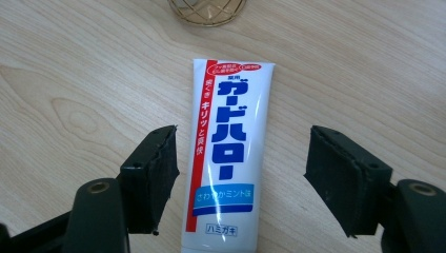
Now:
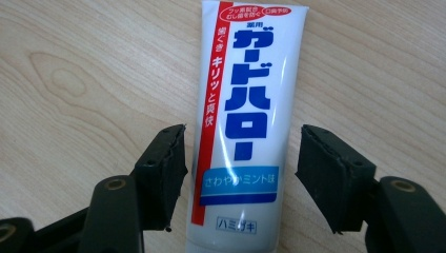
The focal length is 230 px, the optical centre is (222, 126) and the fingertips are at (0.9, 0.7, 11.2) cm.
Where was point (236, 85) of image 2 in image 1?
[220, 123]
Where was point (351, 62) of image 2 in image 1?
[310, 104]
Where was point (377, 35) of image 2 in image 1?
[328, 83]
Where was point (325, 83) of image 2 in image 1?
[291, 120]
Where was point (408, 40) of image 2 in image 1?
[352, 87]
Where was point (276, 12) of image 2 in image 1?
[249, 68]
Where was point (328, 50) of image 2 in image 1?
[292, 95]
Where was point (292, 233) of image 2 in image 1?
[270, 245]
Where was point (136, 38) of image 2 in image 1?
[140, 87]
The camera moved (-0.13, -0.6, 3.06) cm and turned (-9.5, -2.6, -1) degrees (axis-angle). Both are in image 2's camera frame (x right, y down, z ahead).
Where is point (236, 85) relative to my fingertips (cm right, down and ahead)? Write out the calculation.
Match in image 1: (220, 123)
Lens distortion: small
Corrected for the turn = (220, 123) rotated by (9.5, 2.6, 1) degrees = (231, 84)
Parallax in x = 231 − 236 = -5 px, too small to triangulate
Depth ≈ 10.5 cm
Right of the camera = (x − centre x) × depth ÷ focal length = (236 − 222) × 10.5 ÷ 230 = 0.6 cm
Down from the camera = (y − centre y) × depth ÷ focal length = (85 − 126) × 10.5 ÷ 230 = -1.9 cm
Offset = (right, down, depth) − fingertips = (0.6, -1.9, 10.5) − (0.9, 0.7, 11.2) = (-0.3, -2.6, -0.7) cm
If I closed now, would that point be between the fingertips? no
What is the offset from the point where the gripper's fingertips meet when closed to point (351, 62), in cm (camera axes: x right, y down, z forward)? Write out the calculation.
Match in image 1: (310, 104)
Lens distortion: small
Corrected for the turn = (310, 104) rotated by (9.5, 2.6, 1) degrees = (326, 65)
Parallax in x = 326 − 351 = -25 px
Pixels from centre = 326 − 222 = 104 px
Depth = (focal length × move right − pixels from centre × move ahead) ÷ parallax = (230 × (-0.13) − 104 × 3.06) ÷ (-25) = (-29.9 − 318.24) ÷ (-25) = -348.14 ÷ (-25) = 13.9 cm
Right of the camera = (x − centre x) × depth ÷ focal length = (351 − 222) × 13.9 ÷ 230 = 7.8 cm
Down from the camera = (y − centre y) × depth ÷ focal length = (62 − 126) × 13.9 ÷ 230 = -3.9 cm
Offset = (right, down, depth) − fingertips = (7.8, -3.9, 13.9) − (0.9, 0.7, 11.2) = (6.9, -4.6, 2.7) cm
If I closed now, would that point be between the fingertips? no
